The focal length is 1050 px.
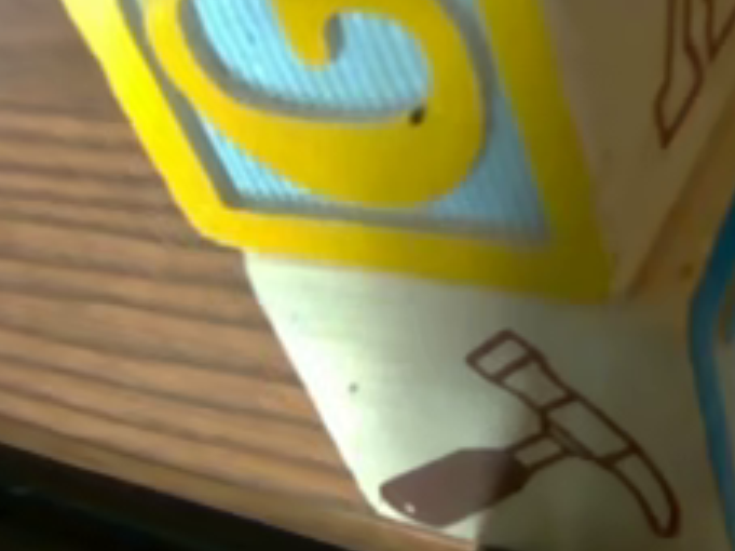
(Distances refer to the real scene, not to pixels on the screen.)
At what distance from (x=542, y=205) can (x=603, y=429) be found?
1.8cm

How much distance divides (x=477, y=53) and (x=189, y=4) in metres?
0.016

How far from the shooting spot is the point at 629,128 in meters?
0.053

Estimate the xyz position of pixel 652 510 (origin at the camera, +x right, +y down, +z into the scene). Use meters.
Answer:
(0.018, 0.015, 0.068)

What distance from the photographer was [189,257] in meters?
0.139

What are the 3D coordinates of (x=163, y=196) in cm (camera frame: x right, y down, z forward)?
(-2.4, -1.0, 13.2)

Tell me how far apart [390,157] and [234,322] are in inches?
3.57

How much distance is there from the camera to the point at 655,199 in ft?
0.188

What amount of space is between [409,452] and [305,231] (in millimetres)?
21

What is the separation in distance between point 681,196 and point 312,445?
0.104 m

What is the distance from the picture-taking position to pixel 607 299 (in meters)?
0.056

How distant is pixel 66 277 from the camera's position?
161mm

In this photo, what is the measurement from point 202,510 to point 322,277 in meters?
0.137

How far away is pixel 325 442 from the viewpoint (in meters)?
0.154

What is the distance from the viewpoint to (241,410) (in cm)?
16.2

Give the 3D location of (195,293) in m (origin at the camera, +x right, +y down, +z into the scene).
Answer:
(-0.022, 0.002, 0.145)

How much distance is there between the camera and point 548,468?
7.0 cm

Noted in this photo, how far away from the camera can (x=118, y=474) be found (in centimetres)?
20.7
